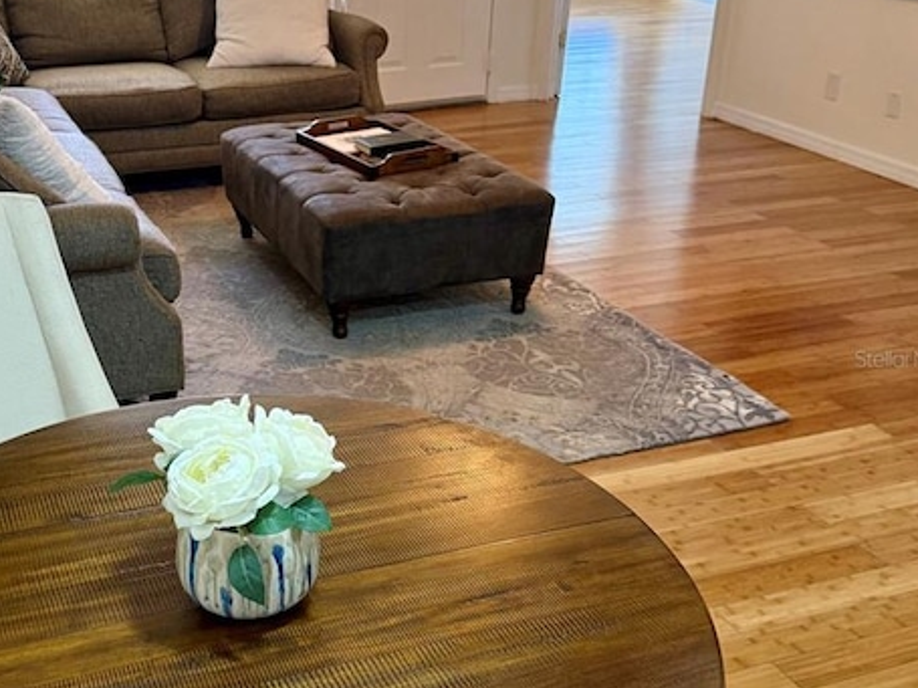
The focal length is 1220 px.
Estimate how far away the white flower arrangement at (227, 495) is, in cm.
123.7
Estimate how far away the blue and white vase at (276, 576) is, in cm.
130.4
